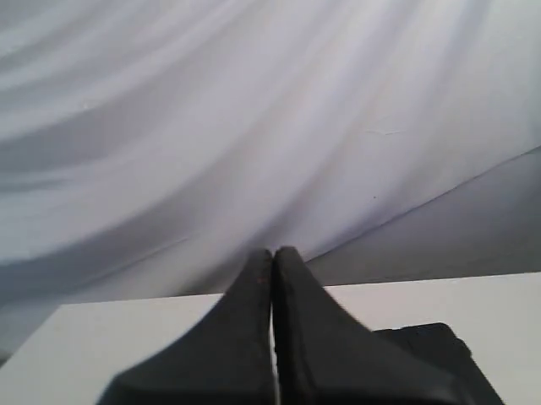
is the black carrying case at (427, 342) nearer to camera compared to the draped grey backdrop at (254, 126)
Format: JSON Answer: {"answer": true}
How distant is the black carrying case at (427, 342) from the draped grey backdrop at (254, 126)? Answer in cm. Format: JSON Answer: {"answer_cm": 56.5}
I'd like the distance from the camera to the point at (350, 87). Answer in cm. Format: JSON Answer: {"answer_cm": 89.2}
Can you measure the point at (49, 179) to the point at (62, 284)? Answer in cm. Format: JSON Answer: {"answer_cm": 27.2}
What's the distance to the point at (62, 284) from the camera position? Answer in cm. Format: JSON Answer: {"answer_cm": 105.2}
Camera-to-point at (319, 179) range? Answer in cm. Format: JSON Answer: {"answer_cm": 96.4}
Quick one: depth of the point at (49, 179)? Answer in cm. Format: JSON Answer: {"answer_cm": 98.6}
